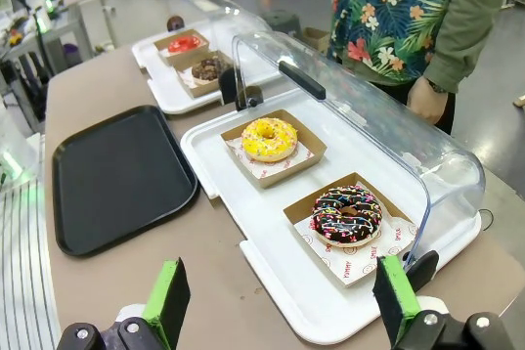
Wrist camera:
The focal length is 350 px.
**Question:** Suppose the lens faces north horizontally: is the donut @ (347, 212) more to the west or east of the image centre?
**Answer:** East.

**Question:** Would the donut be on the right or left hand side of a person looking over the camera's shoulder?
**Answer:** Right.

